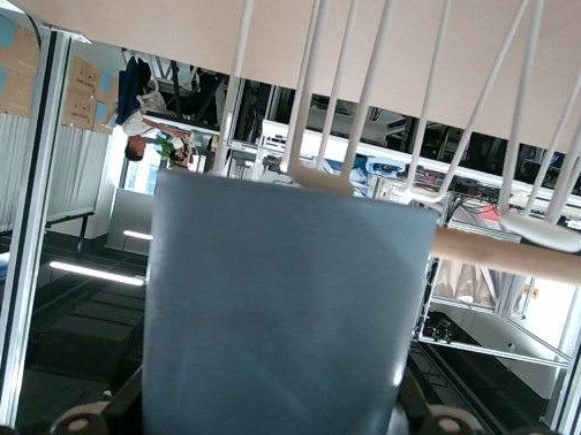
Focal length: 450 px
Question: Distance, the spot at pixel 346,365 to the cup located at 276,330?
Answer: approximately 0.019 m

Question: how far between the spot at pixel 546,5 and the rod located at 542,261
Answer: approximately 0.228 m

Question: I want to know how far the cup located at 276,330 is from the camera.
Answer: approximately 0.100 m

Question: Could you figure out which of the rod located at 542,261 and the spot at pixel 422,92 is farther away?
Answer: the spot at pixel 422,92

